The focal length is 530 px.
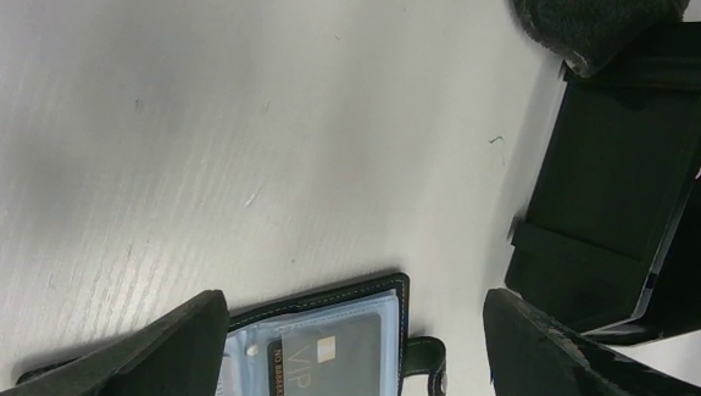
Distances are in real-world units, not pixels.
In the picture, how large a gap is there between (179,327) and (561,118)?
23.6 cm

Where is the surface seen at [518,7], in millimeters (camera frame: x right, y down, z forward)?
(76, -86, 242)

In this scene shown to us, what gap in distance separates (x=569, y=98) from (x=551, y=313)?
0.114 metres

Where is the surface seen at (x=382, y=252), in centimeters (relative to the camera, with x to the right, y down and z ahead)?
(1.5, 2.5, 23.9)

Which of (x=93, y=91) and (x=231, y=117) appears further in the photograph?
(x=231, y=117)

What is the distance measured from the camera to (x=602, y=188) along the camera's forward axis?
262 millimetres

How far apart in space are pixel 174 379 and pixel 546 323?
7.8 cm

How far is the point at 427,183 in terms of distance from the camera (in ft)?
0.801

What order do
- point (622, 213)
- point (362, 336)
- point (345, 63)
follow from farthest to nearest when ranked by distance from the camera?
1. point (622, 213)
2. point (362, 336)
3. point (345, 63)

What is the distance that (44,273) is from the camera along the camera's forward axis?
166mm

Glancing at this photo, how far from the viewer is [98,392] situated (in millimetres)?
77

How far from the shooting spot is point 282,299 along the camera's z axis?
216 millimetres

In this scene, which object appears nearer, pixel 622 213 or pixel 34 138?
pixel 34 138

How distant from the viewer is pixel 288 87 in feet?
0.646

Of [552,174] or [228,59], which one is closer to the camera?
[228,59]

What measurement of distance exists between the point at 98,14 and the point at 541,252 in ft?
0.750

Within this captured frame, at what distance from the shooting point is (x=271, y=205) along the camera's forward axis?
0.204m

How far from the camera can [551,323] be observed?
0.110 m

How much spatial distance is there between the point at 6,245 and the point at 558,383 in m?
0.158

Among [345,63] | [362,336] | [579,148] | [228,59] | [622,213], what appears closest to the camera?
[228,59]

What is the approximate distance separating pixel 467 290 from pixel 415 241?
5.1 cm

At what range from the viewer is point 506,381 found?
12.1 cm

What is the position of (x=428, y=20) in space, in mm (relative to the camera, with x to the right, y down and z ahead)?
(33, -74, 223)
